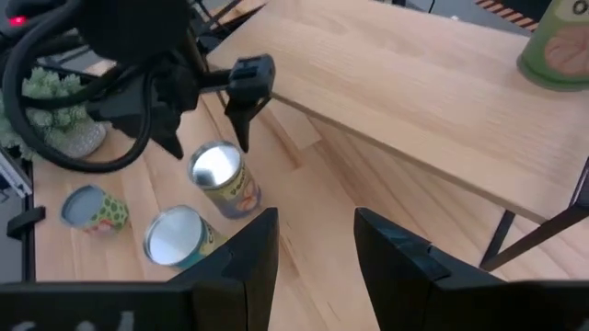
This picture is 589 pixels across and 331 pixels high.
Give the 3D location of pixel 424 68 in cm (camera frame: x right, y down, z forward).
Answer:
(14.1, -10.5, 31.8)

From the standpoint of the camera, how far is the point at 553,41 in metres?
0.254

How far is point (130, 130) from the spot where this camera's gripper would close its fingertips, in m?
0.192

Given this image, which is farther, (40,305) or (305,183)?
(305,183)

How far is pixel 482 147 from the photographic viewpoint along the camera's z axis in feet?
0.850

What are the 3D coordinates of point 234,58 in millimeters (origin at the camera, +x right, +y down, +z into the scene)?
(-75, -139, 381)

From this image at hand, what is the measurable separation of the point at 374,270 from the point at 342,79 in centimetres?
27.6

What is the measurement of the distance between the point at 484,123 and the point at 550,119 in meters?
0.054

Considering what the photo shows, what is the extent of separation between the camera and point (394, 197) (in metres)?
0.406

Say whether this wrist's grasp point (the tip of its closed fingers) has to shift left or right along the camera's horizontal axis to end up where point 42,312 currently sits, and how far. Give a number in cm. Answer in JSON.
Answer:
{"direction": "left", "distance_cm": 4.0}

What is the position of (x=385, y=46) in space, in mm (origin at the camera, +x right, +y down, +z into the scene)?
(107, -140, 345)

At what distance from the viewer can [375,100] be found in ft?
1.007

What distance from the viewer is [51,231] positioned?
0.472 m

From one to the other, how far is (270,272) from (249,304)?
0.84 inches

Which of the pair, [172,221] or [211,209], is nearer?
[172,221]

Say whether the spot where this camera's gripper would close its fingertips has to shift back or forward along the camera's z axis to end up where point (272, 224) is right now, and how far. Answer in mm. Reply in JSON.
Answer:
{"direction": "back", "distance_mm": 20}

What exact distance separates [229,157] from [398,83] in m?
0.211

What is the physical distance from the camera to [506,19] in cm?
175.7

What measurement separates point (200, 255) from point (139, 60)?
0.214 m

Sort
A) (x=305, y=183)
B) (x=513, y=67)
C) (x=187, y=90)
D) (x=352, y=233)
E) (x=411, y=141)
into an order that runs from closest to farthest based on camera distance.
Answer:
(x=187, y=90), (x=411, y=141), (x=513, y=67), (x=352, y=233), (x=305, y=183)

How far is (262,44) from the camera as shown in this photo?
0.386 meters

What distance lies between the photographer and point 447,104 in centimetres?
28.9

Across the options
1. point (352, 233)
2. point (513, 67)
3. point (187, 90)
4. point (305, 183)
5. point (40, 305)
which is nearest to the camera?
point (40, 305)

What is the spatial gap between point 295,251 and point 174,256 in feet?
0.495

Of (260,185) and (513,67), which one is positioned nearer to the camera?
(513,67)

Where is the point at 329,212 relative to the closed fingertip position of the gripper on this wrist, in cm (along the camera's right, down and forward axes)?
(4.0, 4.5, 30.0)

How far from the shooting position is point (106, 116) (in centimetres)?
22.3
